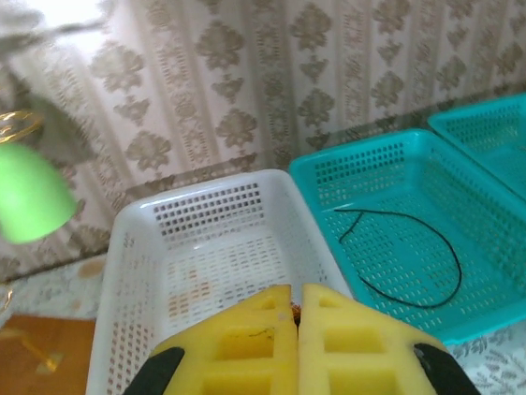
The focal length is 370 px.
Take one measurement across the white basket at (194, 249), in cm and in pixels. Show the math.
Real size ≈ 27.0 cm
Opposite edges: (99, 309), (312, 219)
Size in the image = √((312 - 99)² + (309 - 219)²) = 231 px
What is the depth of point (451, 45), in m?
0.662
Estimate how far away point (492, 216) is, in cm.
51.1
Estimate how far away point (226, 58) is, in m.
0.532
